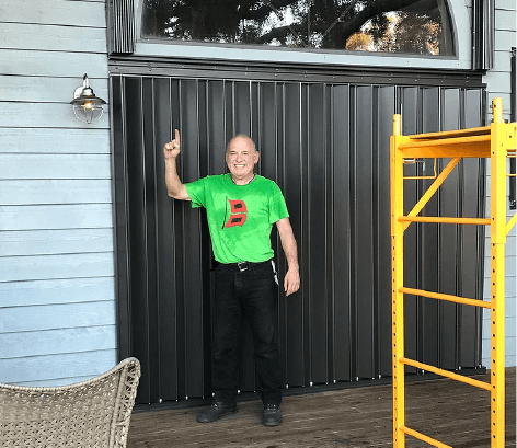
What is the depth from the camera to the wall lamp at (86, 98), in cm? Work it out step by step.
Edges: (85, 73), (90, 123)
Physical size parallel to the image plane ≈ 29.3 cm
Size in the image = sqrt((90 - 85)^2 + (123 - 73)^2) = 50 px
Focal length ≈ 670 px
Distance = focal length * physical size / size in the image = 670 * 29.3 / 50 = 392.6 cm
